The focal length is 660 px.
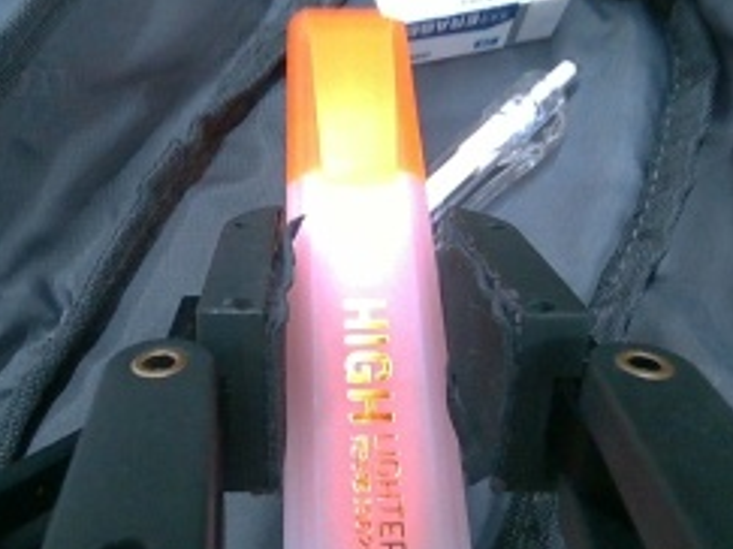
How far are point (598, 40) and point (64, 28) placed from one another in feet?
0.385

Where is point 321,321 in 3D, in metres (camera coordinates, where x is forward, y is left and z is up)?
(0.096, 0.007, -0.007)

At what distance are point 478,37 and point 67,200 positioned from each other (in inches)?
3.81

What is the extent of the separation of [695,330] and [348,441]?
0.074 metres

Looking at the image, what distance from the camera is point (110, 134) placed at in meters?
0.135

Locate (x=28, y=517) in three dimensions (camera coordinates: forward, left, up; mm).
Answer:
(66, 35, -25)

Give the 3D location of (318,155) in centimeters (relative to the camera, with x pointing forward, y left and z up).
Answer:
(10.9, 0.8, 2.0)

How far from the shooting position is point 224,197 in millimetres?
140

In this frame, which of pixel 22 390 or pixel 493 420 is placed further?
pixel 22 390

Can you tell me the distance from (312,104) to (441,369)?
5.1cm

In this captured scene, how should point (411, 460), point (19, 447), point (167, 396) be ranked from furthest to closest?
point (19, 447) > point (411, 460) > point (167, 396)

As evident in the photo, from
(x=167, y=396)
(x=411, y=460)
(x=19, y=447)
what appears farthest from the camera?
(x=19, y=447)

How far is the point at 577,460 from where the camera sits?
78mm

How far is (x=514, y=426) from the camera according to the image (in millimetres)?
82

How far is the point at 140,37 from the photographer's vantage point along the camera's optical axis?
13.5 centimetres

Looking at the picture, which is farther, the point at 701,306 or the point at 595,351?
the point at 701,306

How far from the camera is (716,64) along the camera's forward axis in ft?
0.461

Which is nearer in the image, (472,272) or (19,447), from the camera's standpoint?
(472,272)

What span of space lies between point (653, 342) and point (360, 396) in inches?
2.63

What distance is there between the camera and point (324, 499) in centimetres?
8.6

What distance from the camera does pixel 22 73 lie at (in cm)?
11.7

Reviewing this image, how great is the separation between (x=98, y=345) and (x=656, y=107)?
0.423 ft

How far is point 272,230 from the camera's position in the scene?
0.326 feet
